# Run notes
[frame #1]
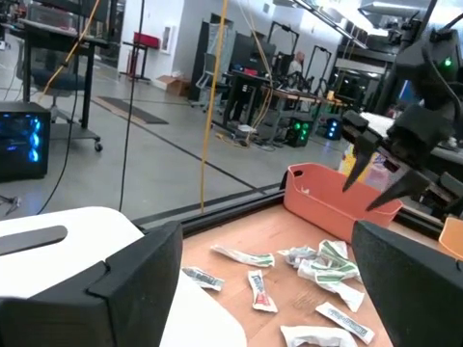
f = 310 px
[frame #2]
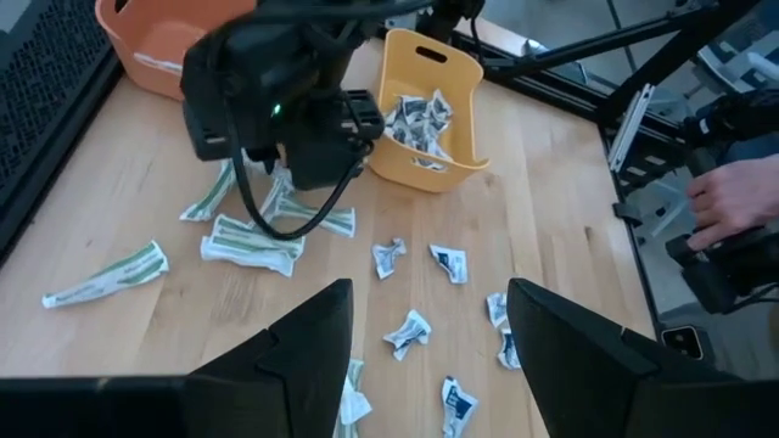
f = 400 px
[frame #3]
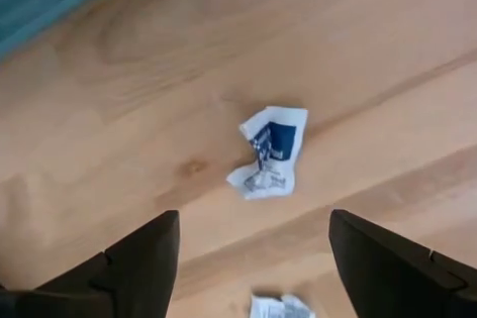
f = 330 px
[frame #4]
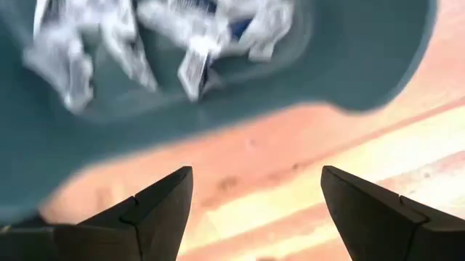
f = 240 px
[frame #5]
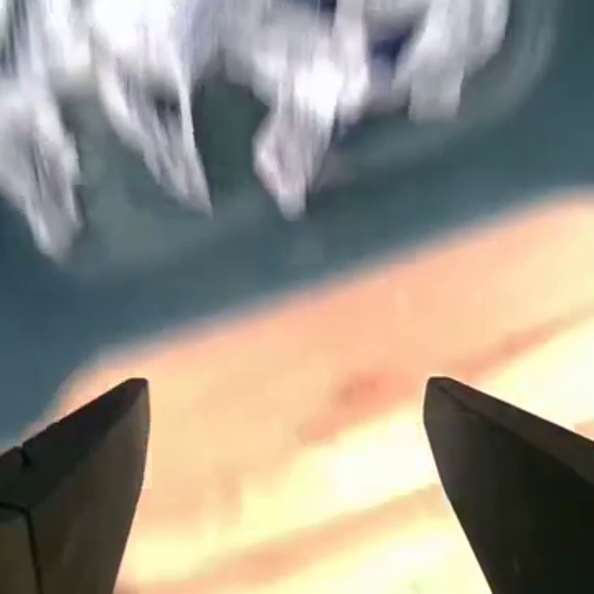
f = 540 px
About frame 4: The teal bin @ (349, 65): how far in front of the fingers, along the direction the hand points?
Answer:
0.071 m or so.
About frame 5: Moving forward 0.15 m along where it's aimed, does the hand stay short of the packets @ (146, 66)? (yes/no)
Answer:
No
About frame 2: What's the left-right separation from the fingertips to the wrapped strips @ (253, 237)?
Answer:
Just about 0.143 m left.
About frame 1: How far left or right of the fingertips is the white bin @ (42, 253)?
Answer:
Maybe 0.175 m left.
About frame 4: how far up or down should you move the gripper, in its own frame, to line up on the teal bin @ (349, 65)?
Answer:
0.044 m up.
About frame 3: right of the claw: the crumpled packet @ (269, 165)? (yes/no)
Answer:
Yes
